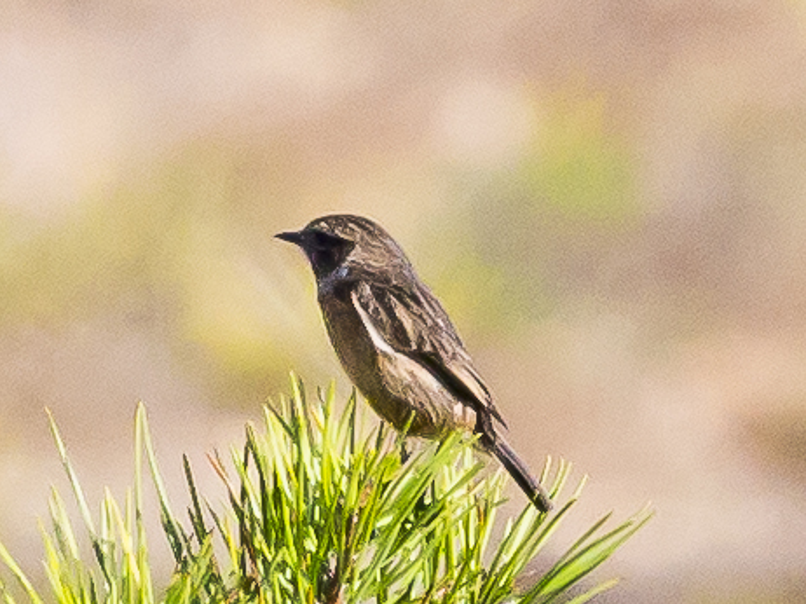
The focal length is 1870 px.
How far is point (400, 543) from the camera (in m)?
0.42
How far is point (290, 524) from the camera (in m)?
0.42
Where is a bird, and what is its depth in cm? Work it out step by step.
Pixel: (400, 341)
Endpoints: (309, 222), (543, 512)
Size in the image = √((543 − 309)² + (512 − 222)²) = 373 px
Physical size ≈ 11.5 cm
Depth = focal length × physical size / size in the image = 1870 × 11.5 / 373 = 57.7 cm
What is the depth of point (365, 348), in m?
0.58
